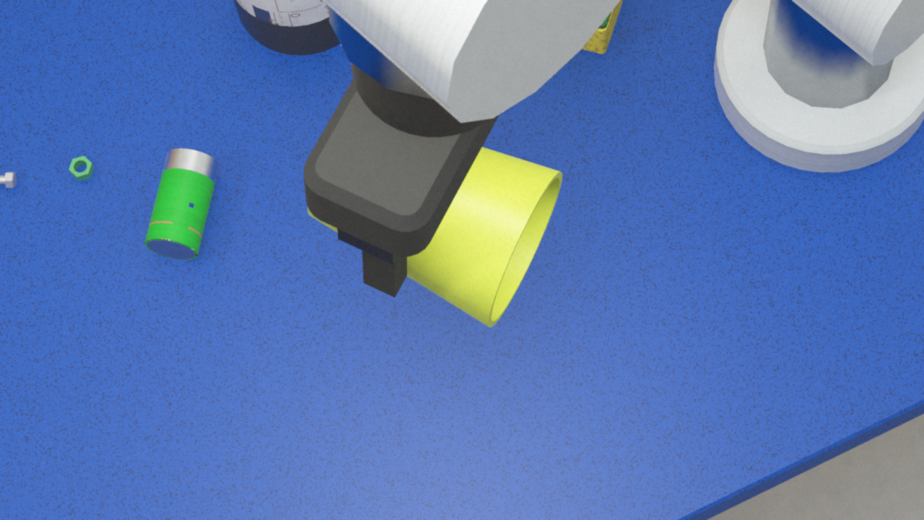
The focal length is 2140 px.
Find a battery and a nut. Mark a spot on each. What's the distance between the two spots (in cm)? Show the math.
Battery: at (182, 204), depth ≈ 129.7 cm
Nut: at (79, 162), depth ≈ 134.3 cm
Difference across the image ≈ 7.6 cm
Depth difference = 134.3 - 129.7 = 4.6 cm
Distance = √(difference across the image² + depth difference²) = √(7.6² + 4.6²) = 8.9 cm
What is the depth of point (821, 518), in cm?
186.1
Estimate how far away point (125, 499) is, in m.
1.26
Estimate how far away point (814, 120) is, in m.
1.29
